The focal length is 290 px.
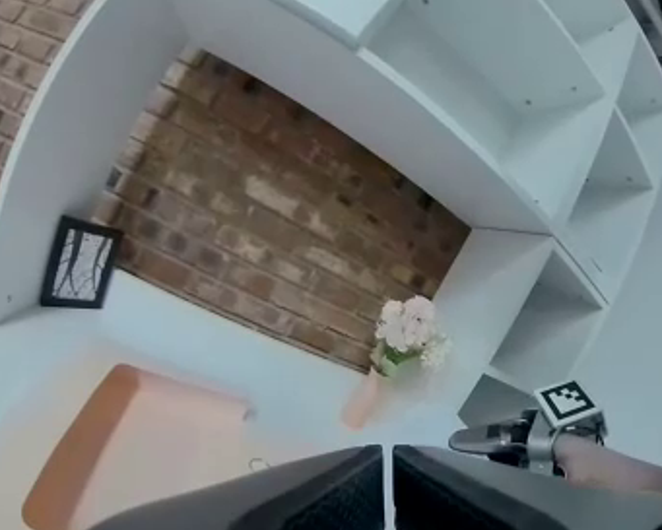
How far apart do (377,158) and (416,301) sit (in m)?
0.341

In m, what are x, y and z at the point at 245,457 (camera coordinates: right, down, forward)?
(-0.127, 0.259, 0.355)

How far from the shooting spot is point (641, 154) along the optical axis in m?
0.420

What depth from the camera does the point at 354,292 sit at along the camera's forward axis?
692mm

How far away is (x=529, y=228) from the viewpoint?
44.7 centimetres

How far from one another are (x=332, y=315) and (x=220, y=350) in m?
0.263

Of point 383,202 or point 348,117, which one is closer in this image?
point 348,117

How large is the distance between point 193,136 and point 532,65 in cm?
70.2

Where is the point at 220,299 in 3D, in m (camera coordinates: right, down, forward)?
(-0.244, 0.073, 0.640)

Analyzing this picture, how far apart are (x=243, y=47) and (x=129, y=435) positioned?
56.5 centimetres

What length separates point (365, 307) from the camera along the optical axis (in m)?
0.705

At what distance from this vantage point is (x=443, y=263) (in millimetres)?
724

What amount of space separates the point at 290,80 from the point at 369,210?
317mm

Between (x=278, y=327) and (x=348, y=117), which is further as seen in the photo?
(x=278, y=327)

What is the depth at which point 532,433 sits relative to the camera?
245 millimetres

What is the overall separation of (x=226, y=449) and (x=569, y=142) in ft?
2.578

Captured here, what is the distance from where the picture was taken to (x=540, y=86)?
492mm

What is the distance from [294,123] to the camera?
0.608 m

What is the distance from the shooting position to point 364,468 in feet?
0.267

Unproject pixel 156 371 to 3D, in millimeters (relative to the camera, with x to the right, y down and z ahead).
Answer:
(-232, 132, 350)

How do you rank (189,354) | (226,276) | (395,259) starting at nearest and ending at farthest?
(189,354)
(226,276)
(395,259)

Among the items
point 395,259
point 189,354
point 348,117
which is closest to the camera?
point 348,117

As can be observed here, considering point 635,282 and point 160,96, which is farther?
point 635,282
